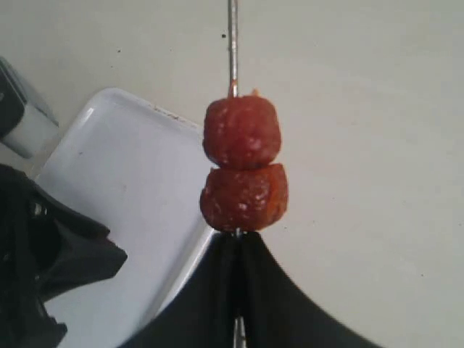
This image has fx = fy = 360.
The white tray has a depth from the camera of 324 mm.
